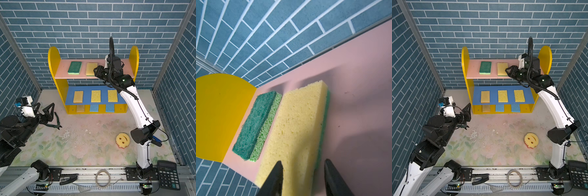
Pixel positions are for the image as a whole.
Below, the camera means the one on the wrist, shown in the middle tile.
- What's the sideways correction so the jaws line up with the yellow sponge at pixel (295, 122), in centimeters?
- 0.6cm to the left
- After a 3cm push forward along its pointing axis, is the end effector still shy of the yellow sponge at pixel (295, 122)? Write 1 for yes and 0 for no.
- 1
